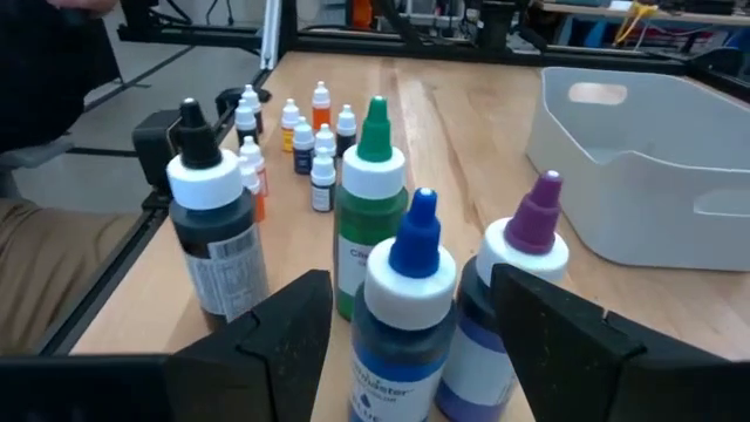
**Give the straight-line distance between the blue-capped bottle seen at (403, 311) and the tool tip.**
1.0 cm

